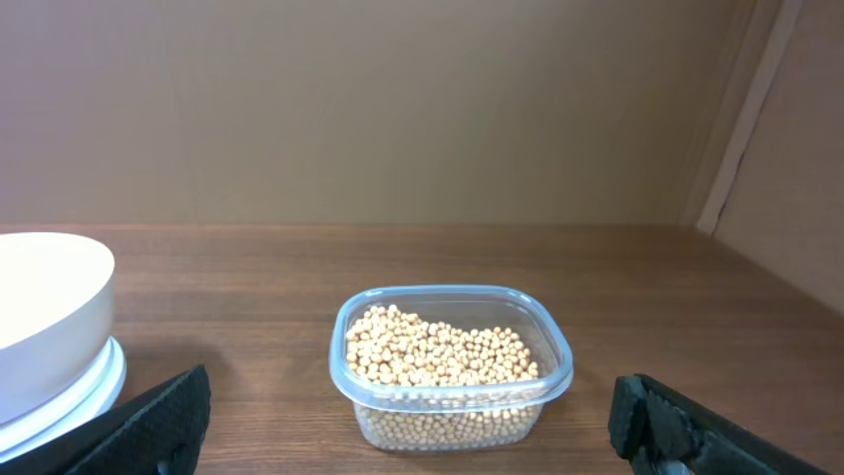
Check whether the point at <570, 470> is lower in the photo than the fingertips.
Yep
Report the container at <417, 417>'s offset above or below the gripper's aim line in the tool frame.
5.5 inches down
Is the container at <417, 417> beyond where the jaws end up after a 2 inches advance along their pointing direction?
Yep
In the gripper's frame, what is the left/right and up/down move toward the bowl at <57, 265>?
11.3 inches left; 3.5 inches down
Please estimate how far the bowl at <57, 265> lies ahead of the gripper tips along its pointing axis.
~8.7 inches
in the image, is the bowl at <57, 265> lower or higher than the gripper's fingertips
Higher
